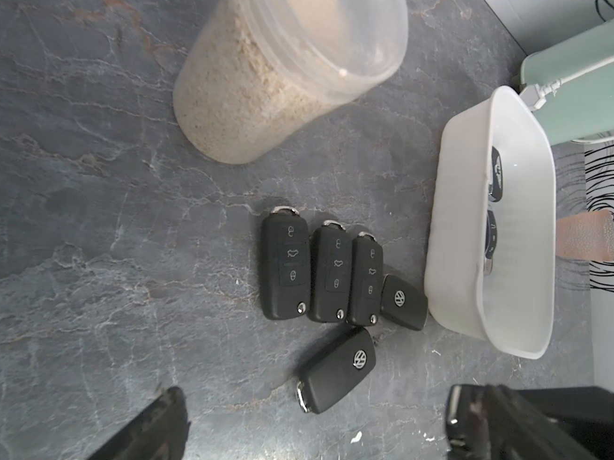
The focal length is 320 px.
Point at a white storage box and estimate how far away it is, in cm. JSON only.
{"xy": [499, 307], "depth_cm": 38.5}
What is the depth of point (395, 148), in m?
0.306
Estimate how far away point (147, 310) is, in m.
0.167
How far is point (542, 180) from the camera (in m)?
0.381
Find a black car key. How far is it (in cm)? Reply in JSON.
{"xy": [343, 363], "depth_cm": 22.4}
